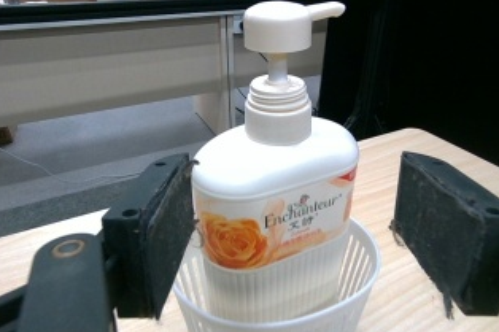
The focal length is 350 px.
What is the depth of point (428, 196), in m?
0.087
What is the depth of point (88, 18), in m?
0.869
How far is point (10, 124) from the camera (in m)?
1.358
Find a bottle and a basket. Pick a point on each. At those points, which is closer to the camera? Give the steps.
Bottle: pixel (274, 173), depth ≈ 16.9 cm
Basket: pixel (331, 323), depth ≈ 20.3 cm
Comparison: 16.9 < 20.3
Answer: bottle
